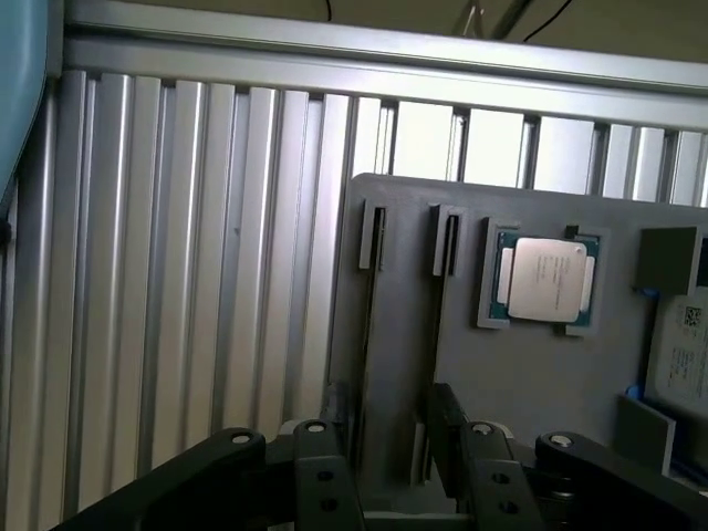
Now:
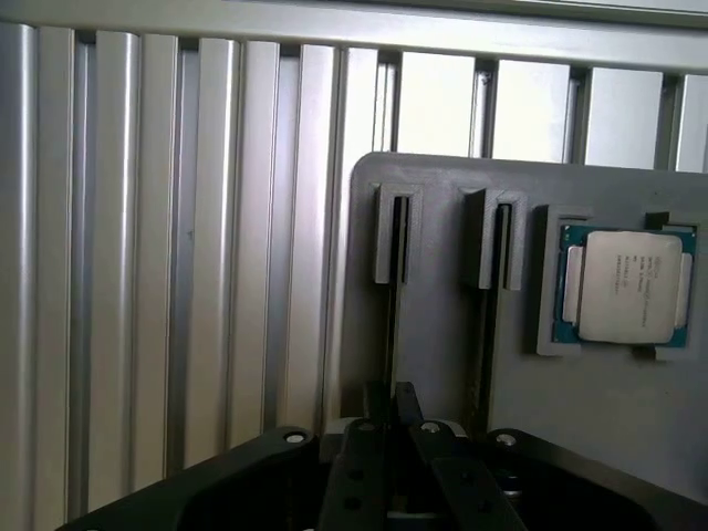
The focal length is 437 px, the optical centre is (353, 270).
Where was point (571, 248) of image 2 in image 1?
[504, 249]
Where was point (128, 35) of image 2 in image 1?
[199, 84]
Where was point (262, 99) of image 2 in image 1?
[294, 132]
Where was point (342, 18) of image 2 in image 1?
[354, 75]
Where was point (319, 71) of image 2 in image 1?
[336, 114]
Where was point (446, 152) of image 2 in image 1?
[425, 176]
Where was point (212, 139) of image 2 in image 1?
[258, 161]
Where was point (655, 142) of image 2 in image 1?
[583, 174]
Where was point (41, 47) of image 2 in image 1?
[141, 91]
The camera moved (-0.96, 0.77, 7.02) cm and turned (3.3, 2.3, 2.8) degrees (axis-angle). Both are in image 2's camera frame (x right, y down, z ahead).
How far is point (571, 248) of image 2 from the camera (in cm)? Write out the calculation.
In image 1: (504, 249)
Lens distortion: small
Without the rotation = (504, 249) rotated by (-3.3, -2.3, -2.8) degrees = (484, 267)
Shift in x = 484 − 571 = -87 px
Pixels from centre = 484 − 353 = 131 px
Depth = (focal length × move right − pixels from centre × move ahead) / shift = (437 × (-0.96) − 131 × 7.02) / (-87) = (-419.52 − 919.62) / (-87) = -1339.14 / (-87) = 15.4 cm
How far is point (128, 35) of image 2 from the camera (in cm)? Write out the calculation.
In image 1: (199, 84)
Lens distortion: small
Without the rotation = (199, 84) rotated by (-3.3, -2.3, -2.8) degrees = (174, 118)
Shift in y = 118 − 35 = 83 px
Pixels from centre = 118 − 270 = -152 px
Depth = (focal length × move down − pixels from centre × move ahead) / shift = (437 × 0.77 − (-152) × 7.02) / 83 = (336.49 − (-1067.04)) / 83 = 1403.53 / 83 = 16.9 cm
